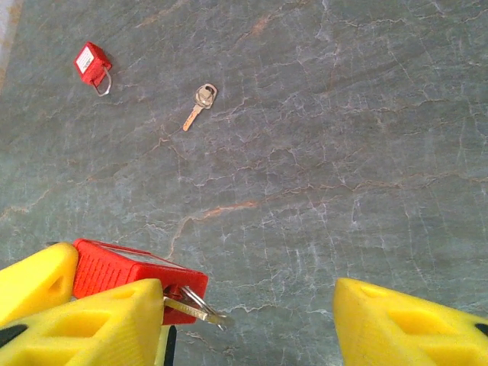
> Which is horizontally closer to the image's right edge, the small metal key at (206, 94) or the red padlock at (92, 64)?
The small metal key
> If this photo is mirrored horizontally, which side of the small metal key at (206, 94) will the red padlock be on, left or right?
Right
